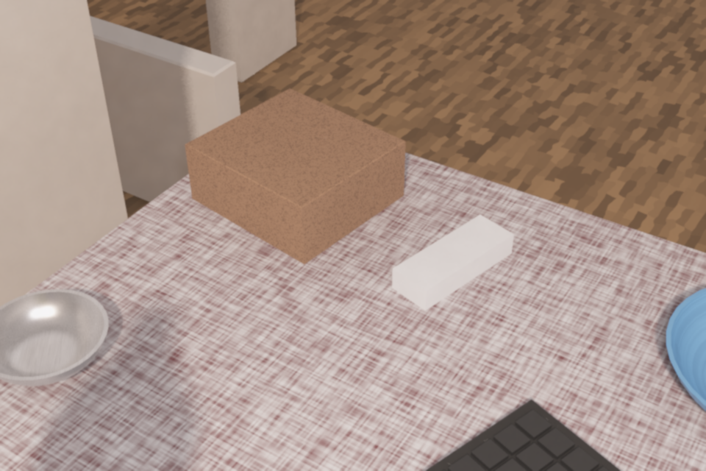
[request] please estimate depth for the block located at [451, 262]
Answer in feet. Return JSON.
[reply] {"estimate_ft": 2.4}
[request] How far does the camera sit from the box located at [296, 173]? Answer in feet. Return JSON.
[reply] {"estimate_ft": 2.5}
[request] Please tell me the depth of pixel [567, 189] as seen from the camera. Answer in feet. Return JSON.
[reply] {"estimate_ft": 6.6}
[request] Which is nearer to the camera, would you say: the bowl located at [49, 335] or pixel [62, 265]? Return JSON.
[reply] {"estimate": "bowl located at [49, 335]"}
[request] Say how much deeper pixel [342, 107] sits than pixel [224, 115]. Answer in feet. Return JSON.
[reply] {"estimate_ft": 1.8}
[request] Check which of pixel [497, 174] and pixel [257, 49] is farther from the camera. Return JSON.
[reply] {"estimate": "pixel [257, 49]"}
